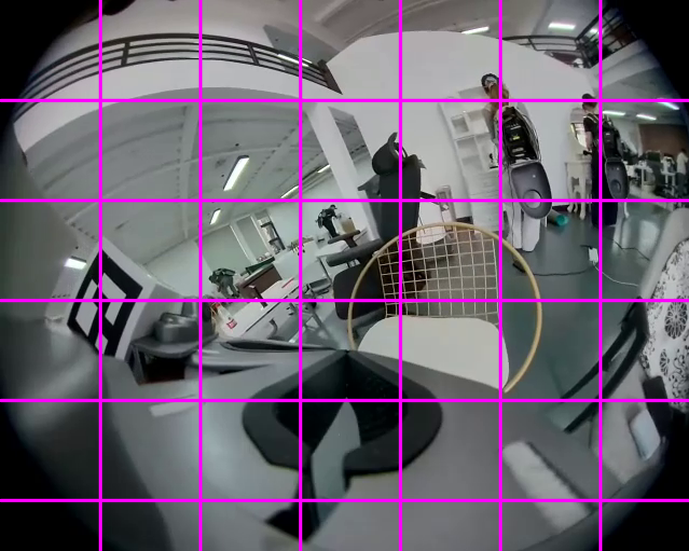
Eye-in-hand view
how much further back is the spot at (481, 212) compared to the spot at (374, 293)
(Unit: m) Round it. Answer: 0.8
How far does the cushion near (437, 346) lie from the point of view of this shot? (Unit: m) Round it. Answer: 0.4
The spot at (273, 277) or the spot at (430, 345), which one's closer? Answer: spot at (430, 345)
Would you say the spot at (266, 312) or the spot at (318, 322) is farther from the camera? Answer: spot at (318, 322)
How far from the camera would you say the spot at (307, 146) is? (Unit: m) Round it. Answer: 3.1
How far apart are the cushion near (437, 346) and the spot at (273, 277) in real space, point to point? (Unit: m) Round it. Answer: 3.2
